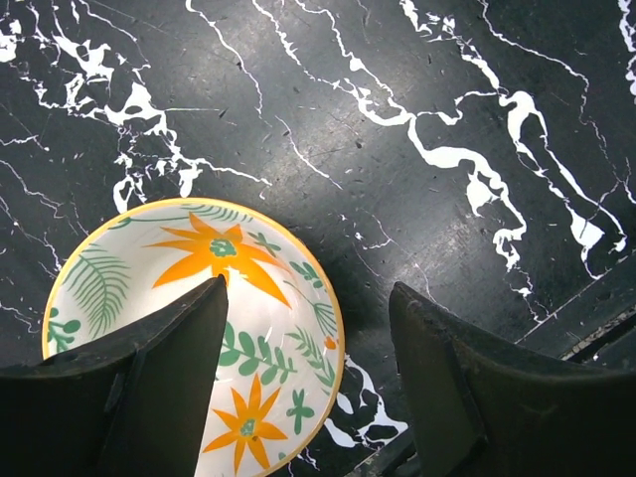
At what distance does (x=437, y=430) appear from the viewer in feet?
0.300

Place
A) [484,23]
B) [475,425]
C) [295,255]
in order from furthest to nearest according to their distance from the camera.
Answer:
1. [484,23]
2. [295,255]
3. [475,425]

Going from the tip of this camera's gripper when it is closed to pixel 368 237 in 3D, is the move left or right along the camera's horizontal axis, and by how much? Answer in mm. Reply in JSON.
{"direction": "right", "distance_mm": 34}

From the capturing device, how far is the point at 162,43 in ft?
0.702

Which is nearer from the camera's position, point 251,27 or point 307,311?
point 307,311

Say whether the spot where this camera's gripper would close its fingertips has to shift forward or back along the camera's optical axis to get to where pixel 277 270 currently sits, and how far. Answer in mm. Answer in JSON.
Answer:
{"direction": "forward", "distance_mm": 36}

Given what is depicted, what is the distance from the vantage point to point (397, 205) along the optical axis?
21.4 cm

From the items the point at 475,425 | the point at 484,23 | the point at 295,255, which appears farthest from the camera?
the point at 484,23

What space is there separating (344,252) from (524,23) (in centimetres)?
15.5

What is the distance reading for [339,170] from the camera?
0.703 ft

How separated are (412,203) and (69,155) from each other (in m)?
0.197

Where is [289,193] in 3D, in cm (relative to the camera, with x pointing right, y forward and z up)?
(-1.2, 21.6, 2.7)

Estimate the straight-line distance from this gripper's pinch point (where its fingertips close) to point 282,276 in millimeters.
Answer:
37

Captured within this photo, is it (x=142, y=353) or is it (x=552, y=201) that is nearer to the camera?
(x=142, y=353)

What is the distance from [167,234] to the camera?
0.167 meters

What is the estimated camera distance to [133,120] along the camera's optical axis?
21.8 cm

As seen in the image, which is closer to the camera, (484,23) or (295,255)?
(295,255)

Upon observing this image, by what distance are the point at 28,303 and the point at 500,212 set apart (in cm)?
27.6

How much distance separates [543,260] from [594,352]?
60 mm

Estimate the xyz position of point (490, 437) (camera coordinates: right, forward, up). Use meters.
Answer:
(0.030, 0.065, -0.033)

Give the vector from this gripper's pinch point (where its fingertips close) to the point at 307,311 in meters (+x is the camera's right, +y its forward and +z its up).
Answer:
(0.000, 0.023, -0.012)

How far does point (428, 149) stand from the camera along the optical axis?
211 mm

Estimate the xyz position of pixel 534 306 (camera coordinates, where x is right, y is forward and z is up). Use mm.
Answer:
(124, 214, -36)

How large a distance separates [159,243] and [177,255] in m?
0.016

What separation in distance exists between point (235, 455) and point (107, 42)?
225mm

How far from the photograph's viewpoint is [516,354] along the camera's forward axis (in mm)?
80

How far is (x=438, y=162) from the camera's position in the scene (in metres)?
0.211
